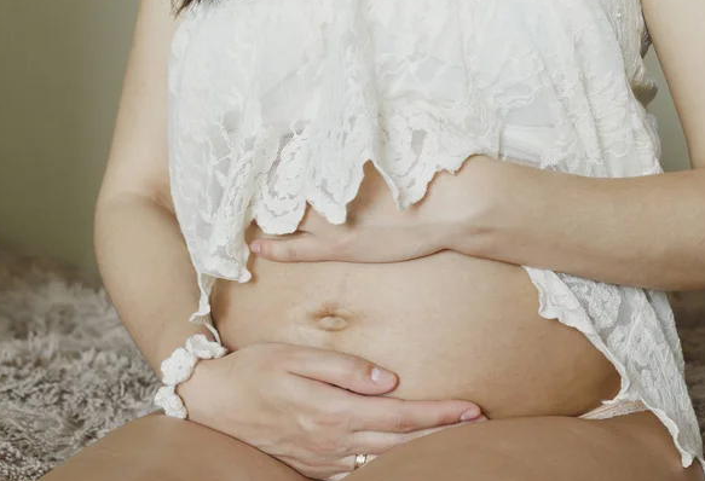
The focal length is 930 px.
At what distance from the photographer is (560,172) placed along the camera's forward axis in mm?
841

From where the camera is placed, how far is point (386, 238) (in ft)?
2.74

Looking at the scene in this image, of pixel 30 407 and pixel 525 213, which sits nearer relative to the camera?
pixel 525 213

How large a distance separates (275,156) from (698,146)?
1.36 feet

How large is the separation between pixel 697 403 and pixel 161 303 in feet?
2.50

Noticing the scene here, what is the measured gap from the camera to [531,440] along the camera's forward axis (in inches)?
29.8

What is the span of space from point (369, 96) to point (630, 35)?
28 cm

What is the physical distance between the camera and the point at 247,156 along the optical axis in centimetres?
88

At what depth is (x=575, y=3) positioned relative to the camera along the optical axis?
0.87 meters

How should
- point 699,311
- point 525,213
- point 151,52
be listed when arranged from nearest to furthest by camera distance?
point 525,213
point 151,52
point 699,311

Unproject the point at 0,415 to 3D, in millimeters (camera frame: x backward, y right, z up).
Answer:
(-1203, -454, -225)

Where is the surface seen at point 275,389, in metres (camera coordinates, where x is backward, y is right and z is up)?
(-0.84, -0.07, -0.13)

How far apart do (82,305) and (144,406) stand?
1.53 feet

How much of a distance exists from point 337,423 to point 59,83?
4.69 feet

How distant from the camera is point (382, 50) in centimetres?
87

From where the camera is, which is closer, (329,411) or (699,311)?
(329,411)

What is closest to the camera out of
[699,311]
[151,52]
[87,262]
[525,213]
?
[525,213]

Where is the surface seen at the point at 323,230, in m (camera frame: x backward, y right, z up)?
(-0.85, -0.03, 0.01)

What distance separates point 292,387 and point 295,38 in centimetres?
33

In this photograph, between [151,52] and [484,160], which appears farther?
[151,52]

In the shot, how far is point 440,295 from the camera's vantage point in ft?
2.71

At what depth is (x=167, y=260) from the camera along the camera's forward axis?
105 cm

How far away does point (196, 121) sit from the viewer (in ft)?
3.08
